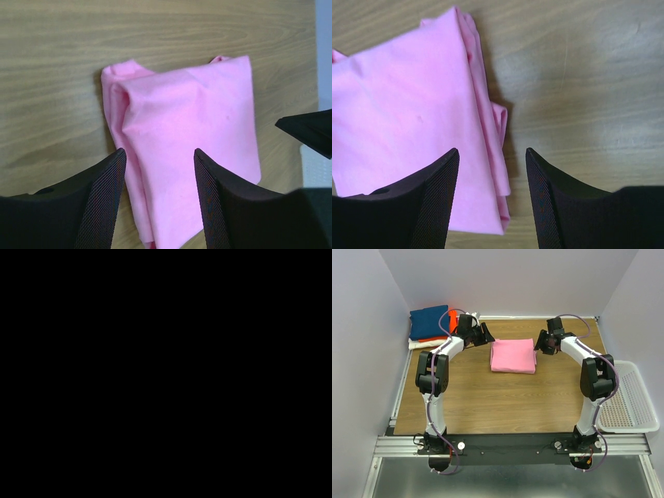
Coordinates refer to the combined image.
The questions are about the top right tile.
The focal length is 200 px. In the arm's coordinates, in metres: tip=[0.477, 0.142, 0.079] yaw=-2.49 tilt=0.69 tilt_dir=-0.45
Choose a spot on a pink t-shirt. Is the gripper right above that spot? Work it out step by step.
Pink t-shirt: pixel (409, 119)
Going straight down, the gripper lands at: (514, 129)
Error right in the picture: about -0.101 m
Error up in the picture: about 0.009 m
Picture right, in the arm's axes = (cos(yaw), sin(yaw)) = (cos(-2.49), sin(-2.49)) = (-0.795, -0.606)
Picture up, in the arm's axes = (-sin(yaw), cos(yaw)) = (0.606, -0.795)
Move = error right * picture right + error up * picture up = -0.101 * (-0.795, -0.606) + 0.009 * (0.606, -0.795) = (0.086, 0.054) m
Target = tip + move = (0.477, 0.142) + (0.086, 0.054) = (0.563, 0.196) m
Length of the move = sqrt(0.086^2 + 0.054^2) = 0.102 m
Lined up (within 0.02 m)? 0.102 >= 0.02, so no
